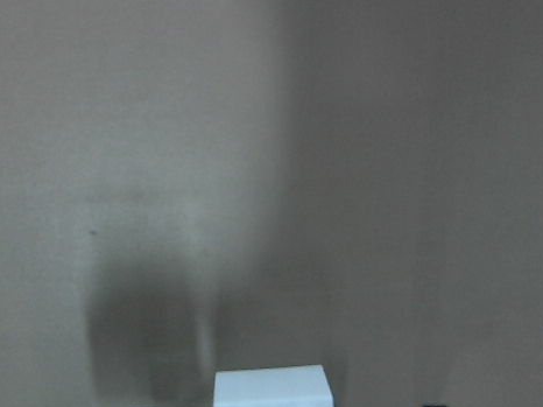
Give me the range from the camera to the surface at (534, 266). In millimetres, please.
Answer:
approx. 161 millimetres
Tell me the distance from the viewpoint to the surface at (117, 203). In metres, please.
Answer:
approx. 0.151 metres
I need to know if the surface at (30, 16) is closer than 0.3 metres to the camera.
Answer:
yes
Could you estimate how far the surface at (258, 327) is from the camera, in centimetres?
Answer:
approx. 16.0 centimetres
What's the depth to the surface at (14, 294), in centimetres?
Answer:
approx. 15.3 centimetres
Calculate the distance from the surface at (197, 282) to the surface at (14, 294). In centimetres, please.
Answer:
approx. 5.4 centimetres
